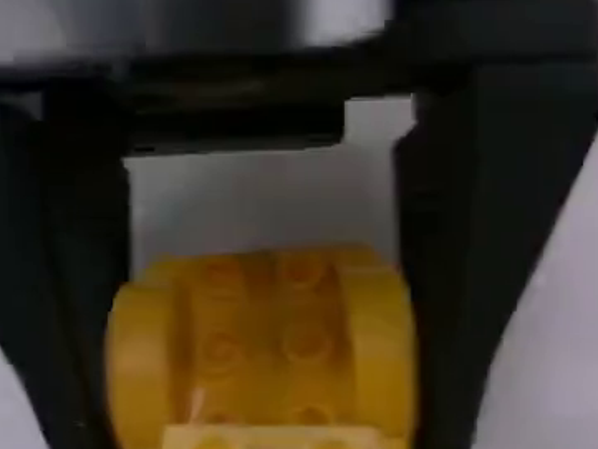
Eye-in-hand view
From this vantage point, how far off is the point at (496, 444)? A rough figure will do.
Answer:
Approximately 13cm.
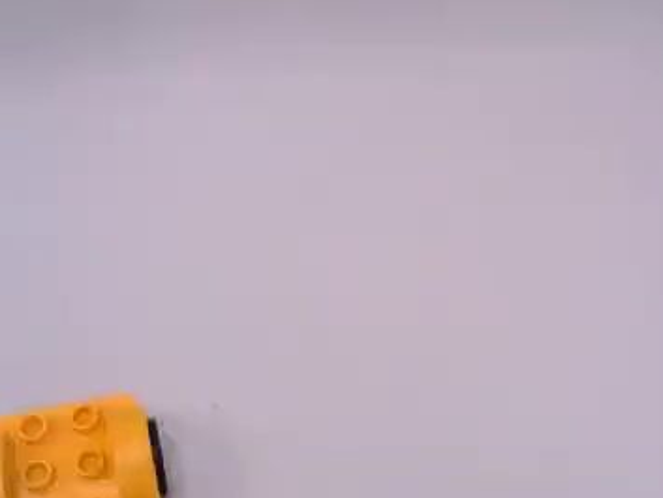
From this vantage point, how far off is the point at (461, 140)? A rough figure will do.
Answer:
Approximately 38cm.
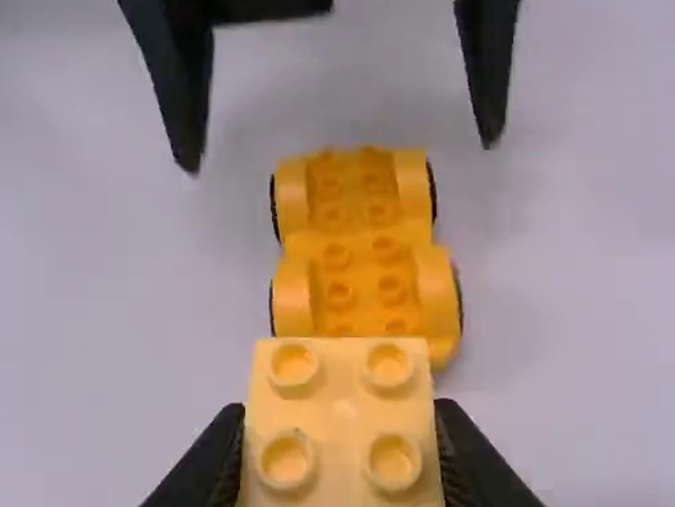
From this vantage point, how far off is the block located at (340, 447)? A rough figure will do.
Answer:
Approximately 8cm.
